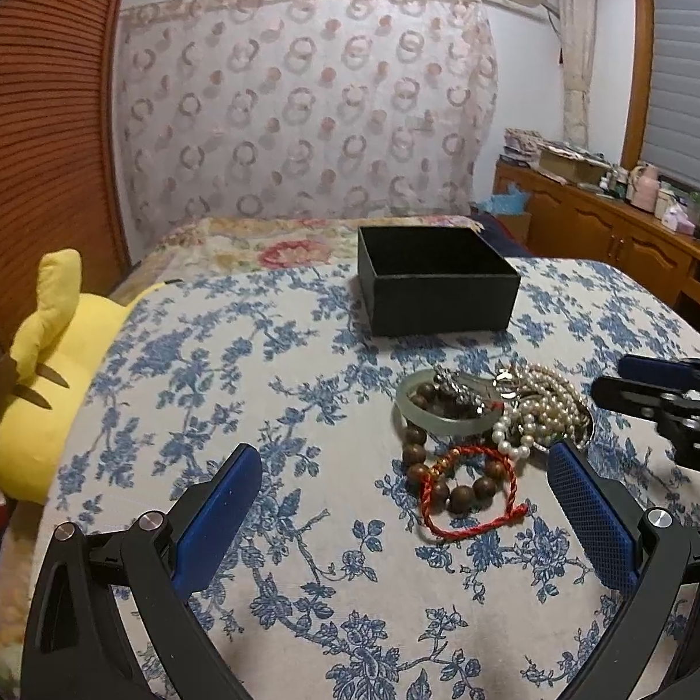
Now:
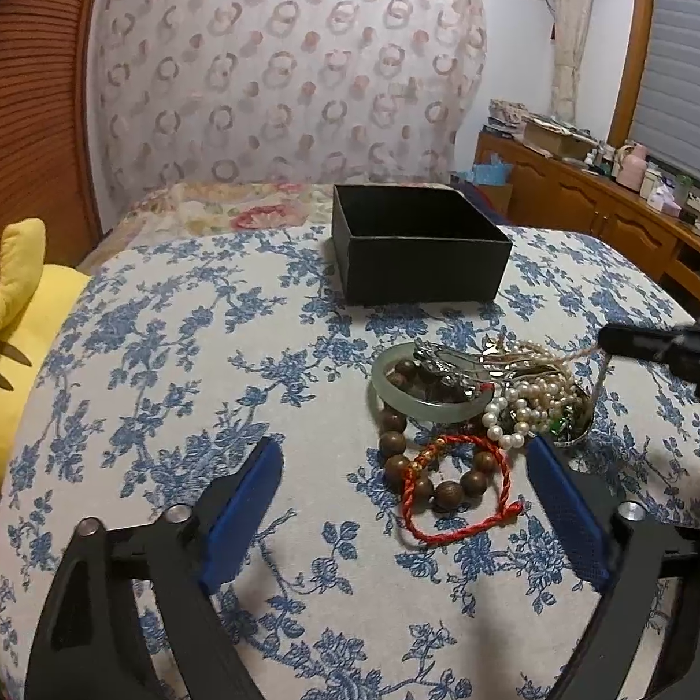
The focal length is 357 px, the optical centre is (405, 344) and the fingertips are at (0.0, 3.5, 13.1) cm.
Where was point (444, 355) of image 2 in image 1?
[460, 379]
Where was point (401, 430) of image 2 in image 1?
[421, 443]
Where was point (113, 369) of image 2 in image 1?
[161, 391]
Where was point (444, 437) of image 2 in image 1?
[459, 449]
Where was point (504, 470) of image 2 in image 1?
[511, 477]
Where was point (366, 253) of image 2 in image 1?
[389, 290]
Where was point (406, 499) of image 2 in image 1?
[424, 499]
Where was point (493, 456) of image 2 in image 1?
[502, 465]
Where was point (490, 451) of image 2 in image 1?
[499, 460]
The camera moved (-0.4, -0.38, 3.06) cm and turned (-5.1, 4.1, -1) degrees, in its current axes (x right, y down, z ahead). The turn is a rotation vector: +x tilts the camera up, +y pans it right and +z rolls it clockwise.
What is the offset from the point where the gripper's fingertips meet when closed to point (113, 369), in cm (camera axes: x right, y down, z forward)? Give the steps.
In image 1: (161, 391)
Lens distortion: too large to triangulate
Depth by eye ≈ 18.2 cm
Right of the camera ≈ -19.9 cm
Down from the camera ≈ 1.6 cm
Offset = (right, down, depth) − fingertips = (-19.9, 1.6, 18.2) − (0.0, 3.5, 13.1) = (-19.9, -1.9, 5.1) cm
Would the fingertips close on that exact spot? no
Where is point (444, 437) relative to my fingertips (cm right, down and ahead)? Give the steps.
In image 1: (459, 449)
Lens distortion: too large to triangulate
Depth by eye ≈ 18.0 cm
Right of the camera = (x − centre x) × depth / focal length = (444 − 405) × 18.0 / 357 = 2.0 cm
Down from the camera = (y − centre y) × depth / focal length = (437 − 344) × 18.0 / 357 = 4.7 cm
Offset = (right, down, depth) − fingertips = (2.0, 4.7, 18.0) − (0.0, 3.5, 13.1) = (2.0, 1.2, 4.9) cm
Would the fingertips close on that exact spot? no
